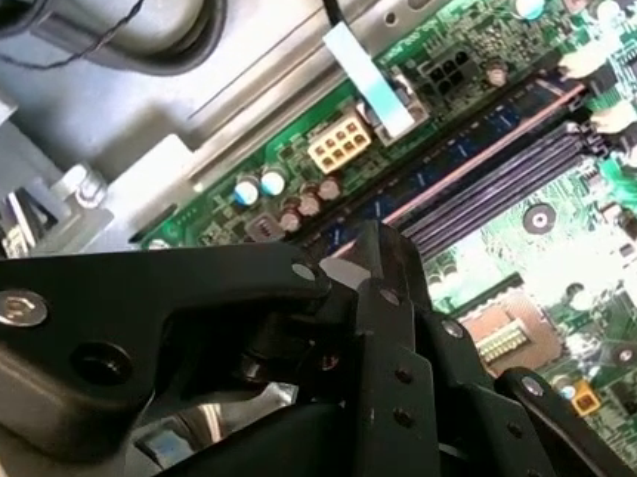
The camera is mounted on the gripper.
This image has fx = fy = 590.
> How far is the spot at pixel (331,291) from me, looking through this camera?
roughly 11.9 cm
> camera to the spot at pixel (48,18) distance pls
roughly 18.5 cm
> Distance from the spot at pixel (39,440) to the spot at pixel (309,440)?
roughly 3.3 cm
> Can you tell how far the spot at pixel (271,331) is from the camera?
roughly 10.4 cm
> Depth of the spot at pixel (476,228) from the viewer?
roughly 20.5 cm
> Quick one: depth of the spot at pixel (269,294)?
roughly 10.0 cm
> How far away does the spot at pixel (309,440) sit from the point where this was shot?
roughly 7.9 cm
